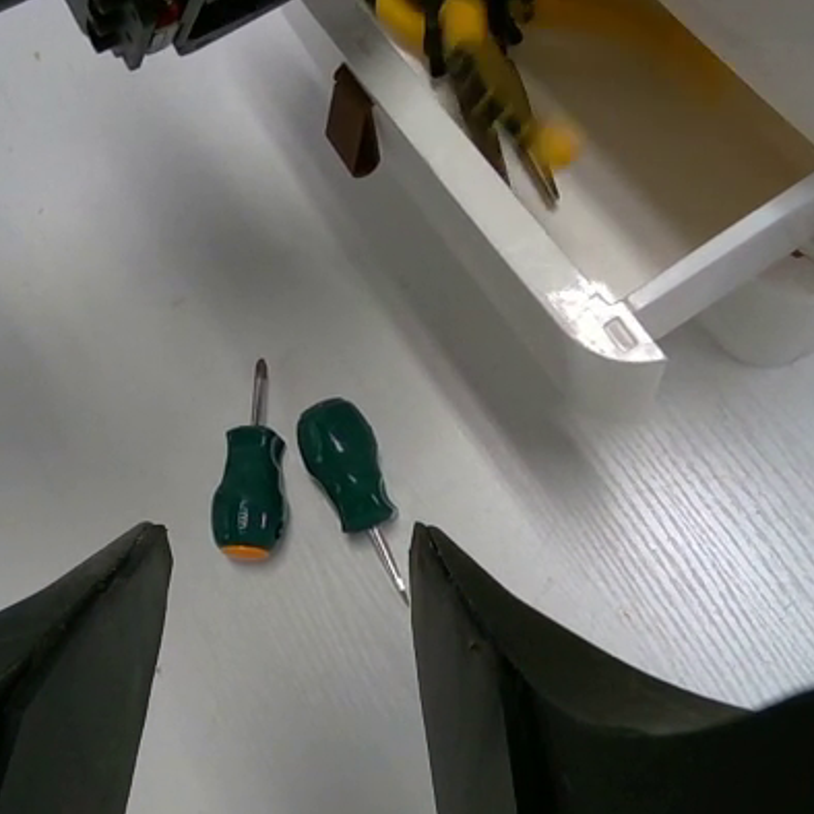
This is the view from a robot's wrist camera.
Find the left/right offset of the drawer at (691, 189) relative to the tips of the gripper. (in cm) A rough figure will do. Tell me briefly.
About 13 cm to the right.
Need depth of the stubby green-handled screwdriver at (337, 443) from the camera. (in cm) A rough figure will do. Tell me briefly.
Close to 36 cm.
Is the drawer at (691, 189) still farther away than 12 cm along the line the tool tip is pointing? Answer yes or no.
Yes.
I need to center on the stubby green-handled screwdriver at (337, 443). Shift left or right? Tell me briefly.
Right for the stubby green-handled screwdriver at (337, 443).
